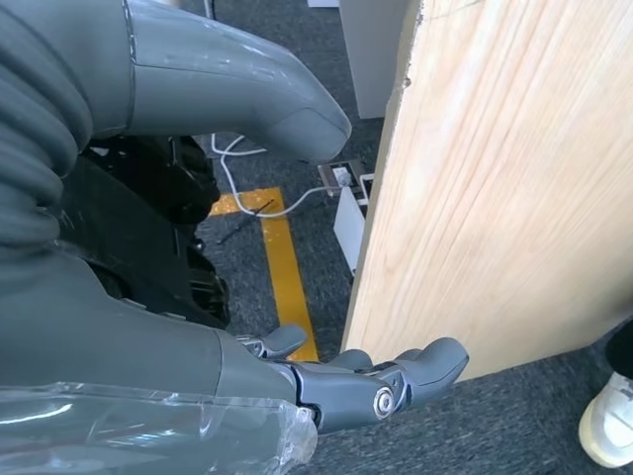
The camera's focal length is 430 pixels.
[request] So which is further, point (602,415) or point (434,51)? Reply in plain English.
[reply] Point (602,415) is the more distant one.
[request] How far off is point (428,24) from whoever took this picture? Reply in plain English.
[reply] The camera is 20.1 centimetres from point (428,24).
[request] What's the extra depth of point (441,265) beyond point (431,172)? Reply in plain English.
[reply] Close to 11.0 centimetres.
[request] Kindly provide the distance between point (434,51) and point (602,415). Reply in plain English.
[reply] roughly 78.5 centimetres
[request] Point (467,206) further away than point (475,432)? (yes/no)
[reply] no
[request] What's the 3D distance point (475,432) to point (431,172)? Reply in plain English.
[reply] Best guess: 65.5 centimetres.
